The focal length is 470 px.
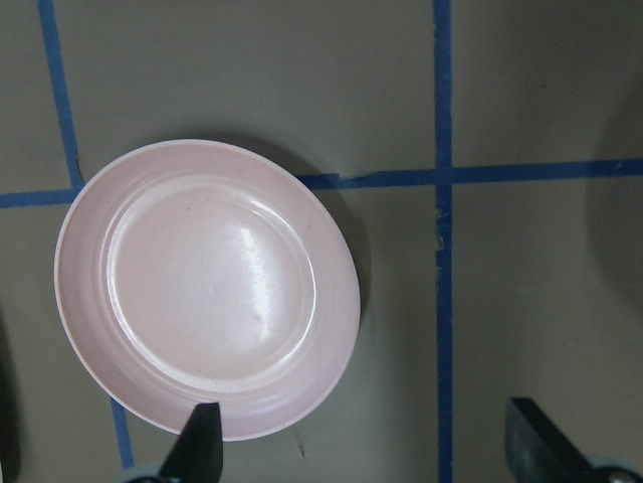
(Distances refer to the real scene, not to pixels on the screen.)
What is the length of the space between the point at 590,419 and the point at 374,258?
182 millimetres

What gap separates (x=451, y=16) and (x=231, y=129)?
148mm

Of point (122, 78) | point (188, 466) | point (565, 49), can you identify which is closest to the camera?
point (188, 466)

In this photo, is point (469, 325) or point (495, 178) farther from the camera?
point (469, 325)

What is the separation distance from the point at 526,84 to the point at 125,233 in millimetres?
271

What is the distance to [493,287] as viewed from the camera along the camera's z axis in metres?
0.300

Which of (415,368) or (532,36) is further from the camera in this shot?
(415,368)

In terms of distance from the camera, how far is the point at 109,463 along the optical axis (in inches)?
14.52

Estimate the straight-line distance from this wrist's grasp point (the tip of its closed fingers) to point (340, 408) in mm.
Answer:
184

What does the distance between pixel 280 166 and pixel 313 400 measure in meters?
0.156

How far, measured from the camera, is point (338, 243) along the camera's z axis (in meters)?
0.292

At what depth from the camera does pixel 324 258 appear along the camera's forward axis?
301 mm

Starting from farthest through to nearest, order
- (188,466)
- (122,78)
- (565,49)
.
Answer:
1. (122,78)
2. (565,49)
3. (188,466)

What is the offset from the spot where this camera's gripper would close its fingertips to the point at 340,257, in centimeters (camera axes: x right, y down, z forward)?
(-0.2, -4.9, 13.5)

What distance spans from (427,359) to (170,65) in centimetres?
25.5

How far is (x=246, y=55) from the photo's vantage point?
0.939ft

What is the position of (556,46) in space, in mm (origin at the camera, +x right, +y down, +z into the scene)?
(132, -112, 265)

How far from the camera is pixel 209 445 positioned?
131 millimetres

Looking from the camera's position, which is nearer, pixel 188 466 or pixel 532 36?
pixel 188 466

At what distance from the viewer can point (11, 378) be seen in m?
0.361

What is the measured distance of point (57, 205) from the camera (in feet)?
1.065

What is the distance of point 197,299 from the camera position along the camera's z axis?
32.4 centimetres

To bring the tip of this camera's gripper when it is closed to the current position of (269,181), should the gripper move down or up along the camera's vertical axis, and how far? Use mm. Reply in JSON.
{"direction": "up", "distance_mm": 96}

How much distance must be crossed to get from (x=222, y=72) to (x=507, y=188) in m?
0.190

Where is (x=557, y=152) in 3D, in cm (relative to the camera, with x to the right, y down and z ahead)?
(13.9, -5.4, 27.7)

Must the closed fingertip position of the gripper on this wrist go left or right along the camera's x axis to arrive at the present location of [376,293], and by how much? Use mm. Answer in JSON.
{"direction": "right", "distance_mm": 22}

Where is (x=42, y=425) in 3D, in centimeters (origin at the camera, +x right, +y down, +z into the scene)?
(-22.3, 14.4, 36.8)
